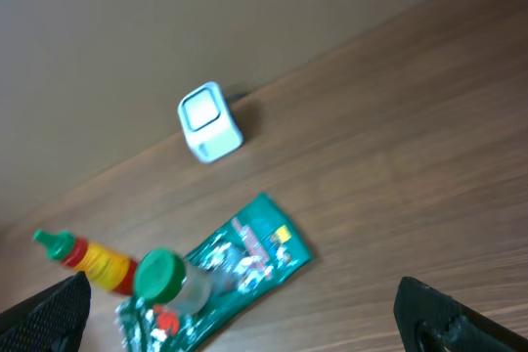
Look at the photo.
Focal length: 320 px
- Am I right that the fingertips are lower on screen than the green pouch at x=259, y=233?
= yes
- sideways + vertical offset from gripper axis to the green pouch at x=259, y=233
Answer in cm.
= right by 2.2 and down by 18.0
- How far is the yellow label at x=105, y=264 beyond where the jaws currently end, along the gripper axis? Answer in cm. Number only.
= 28.6
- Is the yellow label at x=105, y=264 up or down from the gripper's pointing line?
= down
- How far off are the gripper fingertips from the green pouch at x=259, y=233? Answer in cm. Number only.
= 34.2
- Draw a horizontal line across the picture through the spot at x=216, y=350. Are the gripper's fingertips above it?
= yes
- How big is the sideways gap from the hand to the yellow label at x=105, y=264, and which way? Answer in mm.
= left by 199
